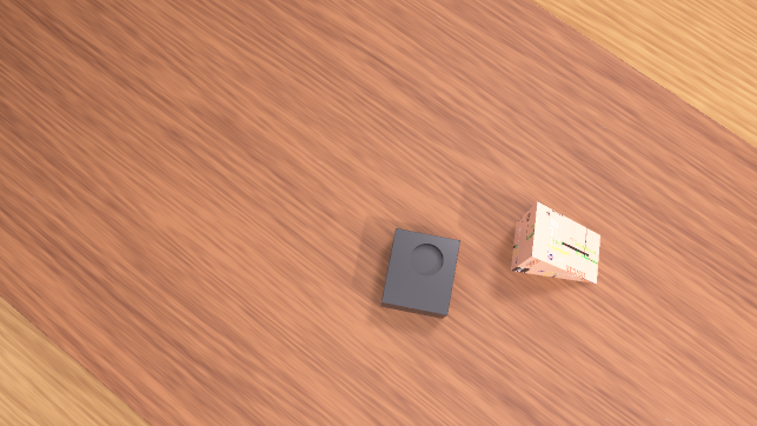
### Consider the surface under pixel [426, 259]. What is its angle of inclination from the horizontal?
0°

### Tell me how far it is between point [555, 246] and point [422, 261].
5 in

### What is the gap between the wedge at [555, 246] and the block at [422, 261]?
2 in

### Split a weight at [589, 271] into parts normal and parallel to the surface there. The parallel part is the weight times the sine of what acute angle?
43°

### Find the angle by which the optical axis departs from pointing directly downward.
15°

